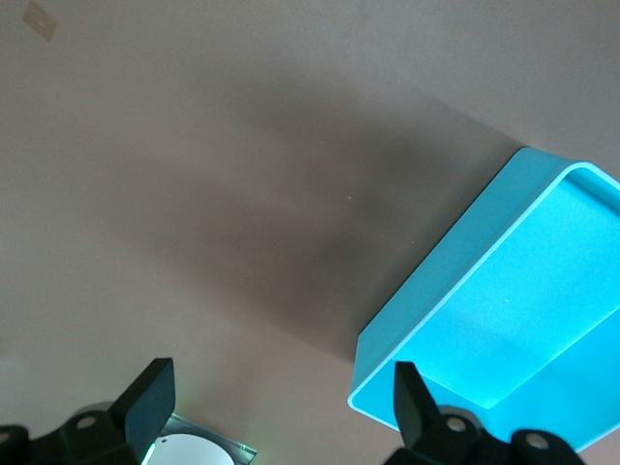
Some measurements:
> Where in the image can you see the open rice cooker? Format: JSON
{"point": null}
> Looking at the gripper, is the bin at [504, 320] off to its left or its right? Format: JSON
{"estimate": "right"}
